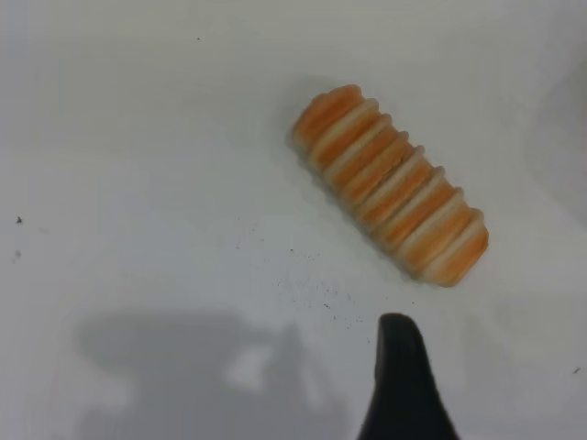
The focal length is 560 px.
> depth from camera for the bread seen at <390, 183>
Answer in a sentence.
The bread seen at <390, 183> sits about 31.3 cm away.
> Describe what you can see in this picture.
A ridged, golden-brown item that looks like a piece of bread or pastry lies on a pale, slightly marked surface. A blurry dark shape, likely part of the gripper, pokes up from the bottom edge. Soft shadows fall across the lower left.
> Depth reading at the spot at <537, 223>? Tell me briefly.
37.2 cm.
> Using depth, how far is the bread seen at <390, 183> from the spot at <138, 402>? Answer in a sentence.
That's roughly 17.9 cm.
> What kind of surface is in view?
A whitish, flat surface with small dark marks
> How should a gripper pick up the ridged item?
Grip it gently across its narrower sides, so it isn't crushed if it is soft.
